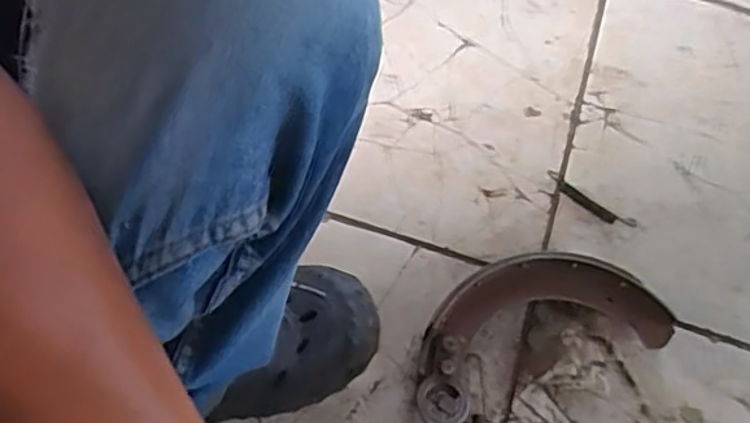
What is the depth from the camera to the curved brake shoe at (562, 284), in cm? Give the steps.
Opposite edges: (422, 344), (673, 316)
True size across the line of sight ~ 22.7 cm
Size in the image = sqrt((673 - 422)**2 + (344 - 316)**2) = 253 px
Focal length ~ 750 px
Depth = focal length * true size / size in the image = 750 * 22.7 / 253 = 67.3 cm
